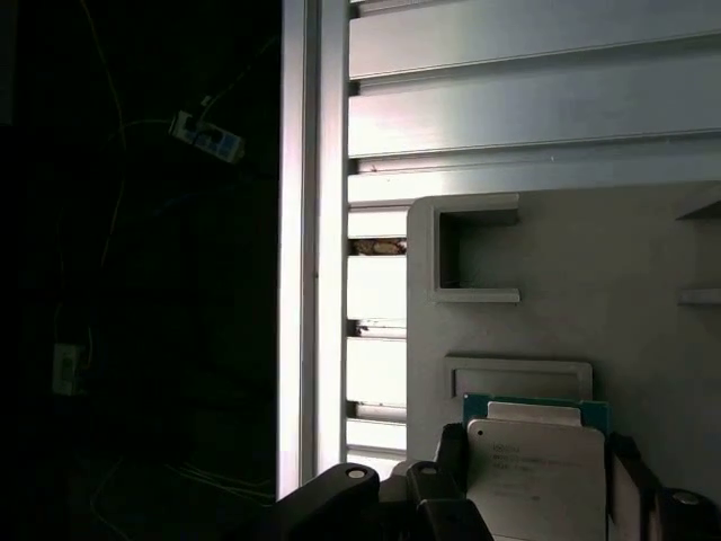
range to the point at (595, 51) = 18 centimetres
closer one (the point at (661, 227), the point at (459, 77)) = The point at (661, 227)
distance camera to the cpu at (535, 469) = 14 centimetres
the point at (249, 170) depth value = 116 centimetres
